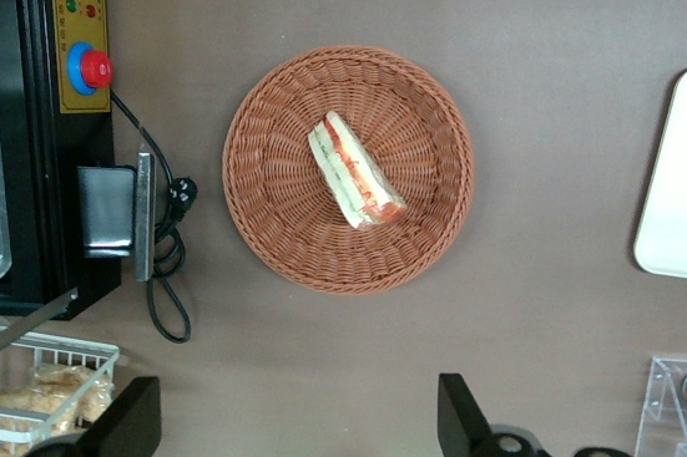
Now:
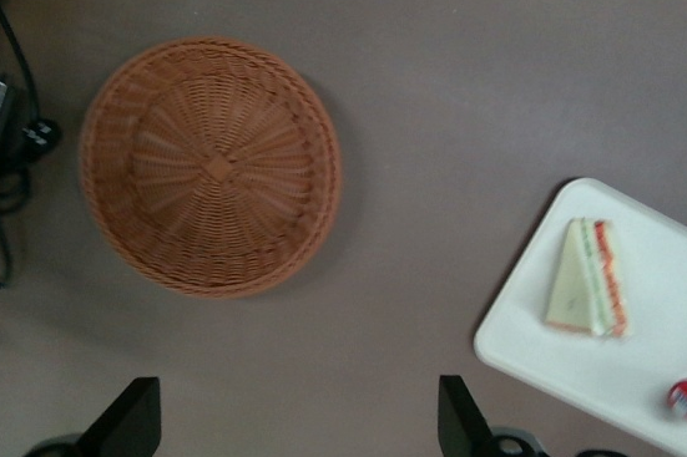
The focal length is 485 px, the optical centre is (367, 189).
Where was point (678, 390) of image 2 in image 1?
out of view
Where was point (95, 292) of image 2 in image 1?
[267, 321]
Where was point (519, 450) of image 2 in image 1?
on the gripper
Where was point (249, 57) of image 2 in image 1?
[351, 57]
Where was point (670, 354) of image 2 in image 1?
out of view
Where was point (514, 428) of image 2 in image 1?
out of view
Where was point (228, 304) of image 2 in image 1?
[391, 294]
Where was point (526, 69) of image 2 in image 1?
out of view
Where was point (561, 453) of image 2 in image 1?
out of view
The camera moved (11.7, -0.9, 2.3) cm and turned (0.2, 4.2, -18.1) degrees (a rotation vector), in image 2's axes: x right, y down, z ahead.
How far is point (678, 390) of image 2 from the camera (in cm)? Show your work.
Same point in image 1: out of view, so can't triangulate
Estimated depth ~ 61.9 cm
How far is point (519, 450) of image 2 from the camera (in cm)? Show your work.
Same point in image 1: it moves with the camera, so can't triangulate
Estimated depth ~ 10.2 cm
